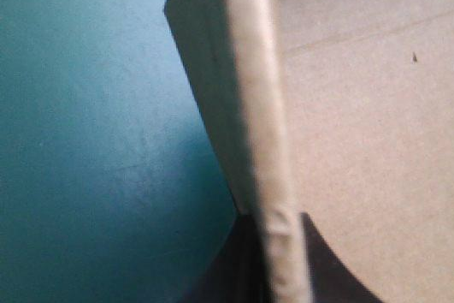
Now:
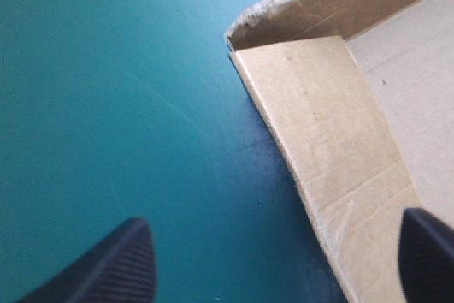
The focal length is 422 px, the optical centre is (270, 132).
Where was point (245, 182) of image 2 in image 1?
[146, 207]
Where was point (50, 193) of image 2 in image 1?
out of view
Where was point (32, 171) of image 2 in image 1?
out of view
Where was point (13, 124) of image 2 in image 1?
out of view
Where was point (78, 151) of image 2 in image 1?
out of view
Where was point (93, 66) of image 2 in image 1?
out of view
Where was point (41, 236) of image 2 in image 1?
out of view
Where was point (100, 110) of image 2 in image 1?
out of view
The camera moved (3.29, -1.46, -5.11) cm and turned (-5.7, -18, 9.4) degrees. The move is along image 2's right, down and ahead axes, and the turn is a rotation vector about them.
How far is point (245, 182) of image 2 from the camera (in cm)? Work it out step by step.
Match in image 1: (146, 207)
Lens distortion: small
With the camera's turn undone = (146, 207) rotated by (5.7, 18, -9.4) degrees = (292, 170)
Disparity in x = 292 - 245 = 47 px
Pixels from centre = 292 - 270 = 22 px
Depth = (focal length * move right - pixels from centre * move ahead) / disparity = (422 * 3.29 - 22 * (-5.11)) / 47 = (1388.38 - (-112.42)) / 47 = 1500.8 / 47 = 31.9 cm
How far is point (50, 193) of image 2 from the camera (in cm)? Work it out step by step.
Match in image 1: out of view, so can't triangulate
Estimated depth ≈ 33.1 cm
